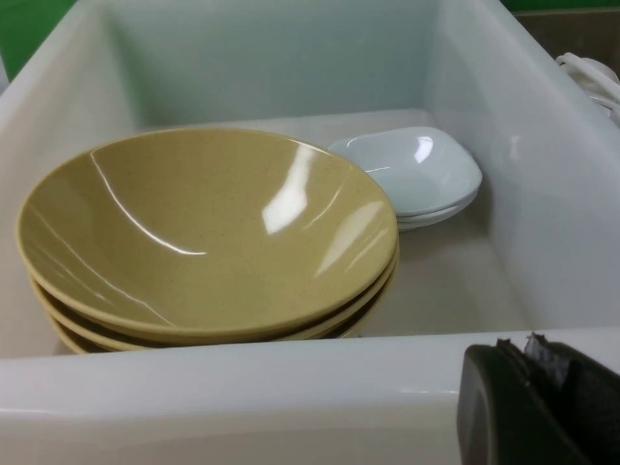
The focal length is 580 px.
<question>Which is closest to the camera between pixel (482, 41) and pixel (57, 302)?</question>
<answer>Measured from the camera, the closer of pixel (482, 41) and pixel (57, 302) is pixel (57, 302).</answer>
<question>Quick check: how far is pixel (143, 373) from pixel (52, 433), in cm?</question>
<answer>The direct distance between pixel (143, 373) and pixel (52, 433) works out to 3.9 centimeters.</answer>
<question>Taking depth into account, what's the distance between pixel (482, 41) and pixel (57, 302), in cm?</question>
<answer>Pixel (482, 41) and pixel (57, 302) are 41.1 centimeters apart.</answer>
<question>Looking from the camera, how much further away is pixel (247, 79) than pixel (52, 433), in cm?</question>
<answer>Depth-wise, pixel (247, 79) exceeds pixel (52, 433) by 44.0 centimeters.</answer>
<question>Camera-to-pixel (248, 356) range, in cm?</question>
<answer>Pixel (248, 356) appears at a camera distance of 22.9 centimeters.</answer>
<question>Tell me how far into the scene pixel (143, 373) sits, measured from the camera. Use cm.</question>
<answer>The image puts pixel (143, 373) at a depth of 22.5 centimeters.</answer>
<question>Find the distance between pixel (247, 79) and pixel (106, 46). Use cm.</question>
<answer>Pixel (106, 46) lies at a distance from pixel (247, 79) of about 15.3 centimeters.</answer>
